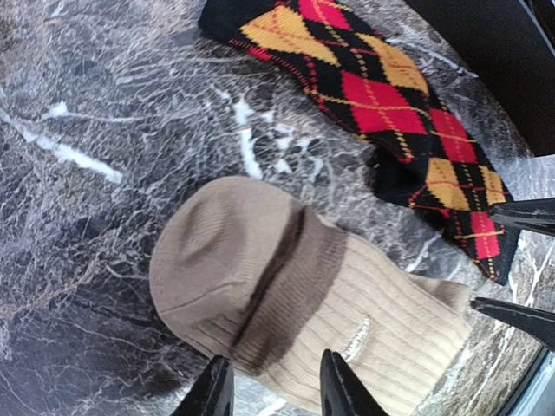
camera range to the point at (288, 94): 13.1 centimeters
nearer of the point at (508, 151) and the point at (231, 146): The point at (231, 146)
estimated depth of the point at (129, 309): 10.2 centimeters
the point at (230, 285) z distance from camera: 10.0 centimeters
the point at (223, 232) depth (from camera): 10.6 centimeters
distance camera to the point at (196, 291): 10.0 centimeters
